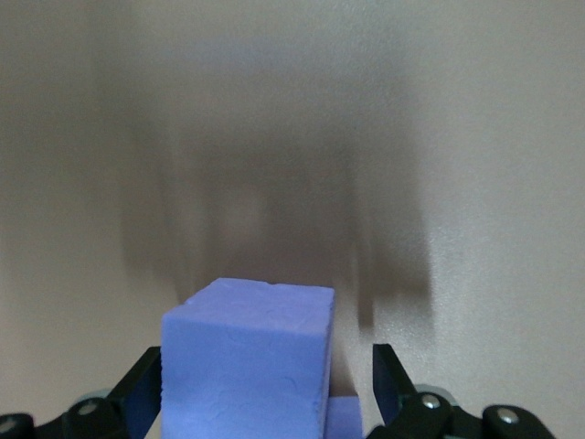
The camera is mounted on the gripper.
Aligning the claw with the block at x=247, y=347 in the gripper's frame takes 0.5 centimetres to the left and 2.4 centimetres up.
